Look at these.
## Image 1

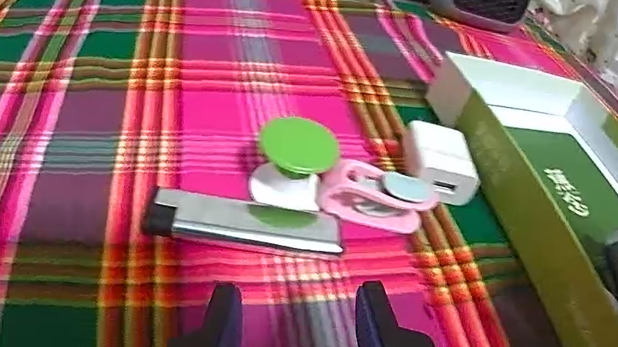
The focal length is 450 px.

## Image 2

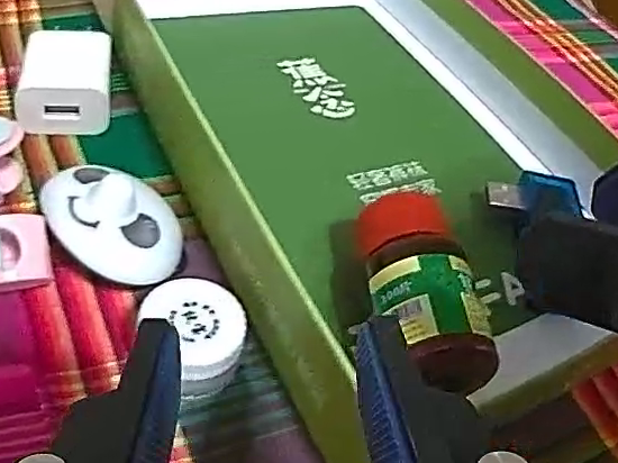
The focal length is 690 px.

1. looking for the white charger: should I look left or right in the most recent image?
Left
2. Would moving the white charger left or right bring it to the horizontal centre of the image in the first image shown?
Left
